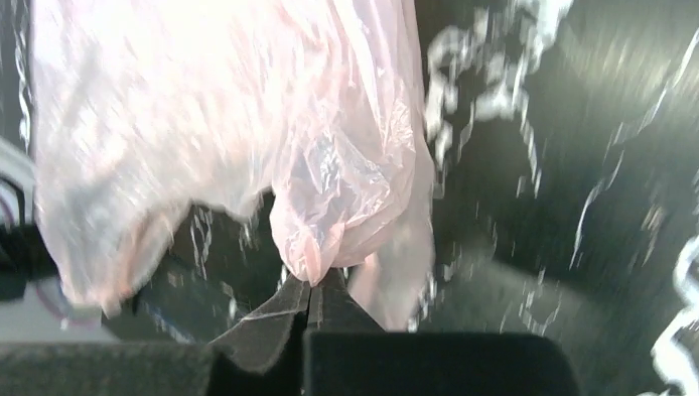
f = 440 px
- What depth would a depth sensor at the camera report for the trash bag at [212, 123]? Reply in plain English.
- The z-distance from the camera to the trash bag at [212, 123] is 0.273 m.
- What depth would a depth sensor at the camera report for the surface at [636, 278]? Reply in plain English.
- The z-distance from the camera to the surface at [636, 278] is 0.199 m.
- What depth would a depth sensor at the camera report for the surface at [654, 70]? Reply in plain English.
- The z-distance from the camera to the surface at [654, 70] is 0.189 m.
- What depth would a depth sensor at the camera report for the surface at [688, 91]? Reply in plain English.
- The z-distance from the camera to the surface at [688, 91] is 0.184 m.
